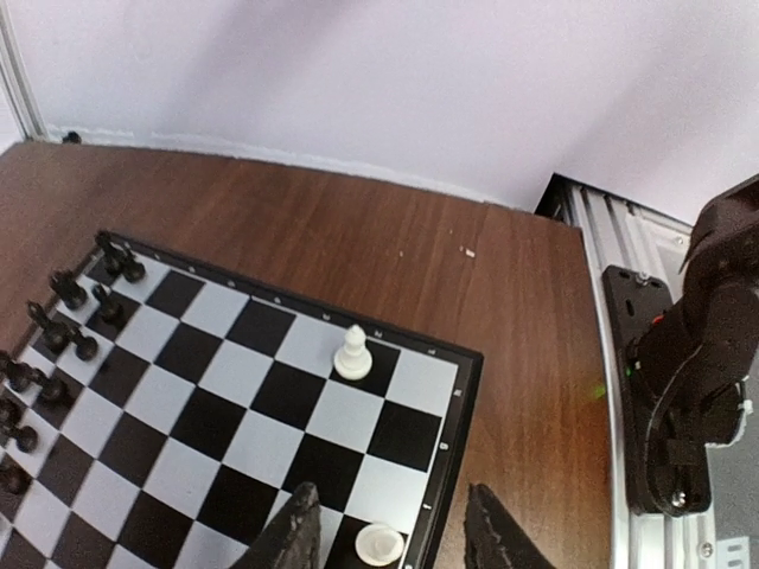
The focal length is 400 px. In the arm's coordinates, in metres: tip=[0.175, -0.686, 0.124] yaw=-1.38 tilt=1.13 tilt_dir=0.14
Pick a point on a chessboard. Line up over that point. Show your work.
Chessboard: pixel (180, 427)
Going straight down, the gripper lands at: (373, 535)
Gap right in the image ≈ -0.100 m
Gap up in the image ≈ 0.043 m
Image right, in the arm's axes = (cos(yaw), sin(yaw)) = (cos(-1.38), sin(-1.38)) = (0.190, -0.982)
Image up, in the arm's axes = (-sin(yaw), cos(yaw)) = (0.982, 0.190)
Move = gap right * image right + gap up * image up = -0.100 * (0.190, -0.982) + 0.043 * (0.982, 0.190) = (0.023, 0.106) m
Goal = tip + move = (0.175, -0.686) + (0.023, 0.106) = (0.198, -0.580) m
Distance to move = sqrt(0.023^2 + 0.106^2) = 0.108 m
Already lined up (within 0.02 m)? 0.108 >= 0.02, so no
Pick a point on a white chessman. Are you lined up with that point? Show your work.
White chessman: pixel (351, 358)
Going straight down, the gripper lands at: (373, 535)
Gap right in the image ≈ -0.014 m
Gap up in the image ≈ 0.085 m
Image right, in the arm's axes = (cos(yaw), sin(yaw)) = (cos(-1.38), sin(-1.38)) = (0.190, -0.982)
Image up, in the arm's axes = (-sin(yaw), cos(yaw)) = (0.982, 0.190)
Move = gap right * image right + gap up * image up = -0.014 * (0.190, -0.982) + 0.085 * (0.982, 0.190) = (0.081, 0.030) m
Goal = tip + move = (0.175, -0.686) + (0.081, 0.030) = (0.256, -0.656) m
Distance to move = sqrt(0.081^2 + 0.030^2) = 0.086 m
Lined up (within 0.02 m)? 0.086 >= 0.02, so no
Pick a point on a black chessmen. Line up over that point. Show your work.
Black chessmen: pixel (64, 285)
Going straight down, the gripper lands at: (373, 535)
Gap right in the image ≈ -0.203 m
Gap up in the image ≈ 0.110 m
Image right, in the arm's axes = (cos(yaw), sin(yaw)) = (cos(-1.38), sin(-1.38)) = (0.190, -0.982)
Image up, in the arm's axes = (-sin(yaw), cos(yaw)) = (0.982, 0.190)
Move = gap right * image right + gap up * image up = -0.203 * (0.190, -0.982) + 0.110 * (0.982, 0.190) = (0.069, 0.220) m
Goal = tip + move = (0.175, -0.686) + (0.069, 0.220) = (0.244, -0.466) m
Distance to move = sqrt(0.069^2 + 0.220^2) = 0.231 m
Already lined up (within 0.02 m)? 0.231 >= 0.02, so no
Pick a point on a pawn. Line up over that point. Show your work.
Pawn: pixel (109, 311)
Going straight down, the gripper lands at: (373, 535)
Gap right in the image ≈ -0.168 m
Gap up in the image ≈ 0.104 m
Image right, in the arm's axes = (cos(yaw), sin(yaw)) = (cos(-1.38), sin(-1.38)) = (0.190, -0.982)
Image up, in the arm's axes = (-sin(yaw), cos(yaw)) = (0.982, 0.190)
Move = gap right * image right + gap up * image up = -0.168 * (0.190, -0.982) + 0.104 * (0.982, 0.190) = (0.070, 0.185) m
Goal = tip + move = (0.175, -0.686) + (0.070, 0.185) = (0.245, -0.501) m
Distance to move = sqrt(0.070^2 + 0.185^2) = 0.198 m
Already lined up (within 0.02 m)? 0.198 >= 0.02, so no
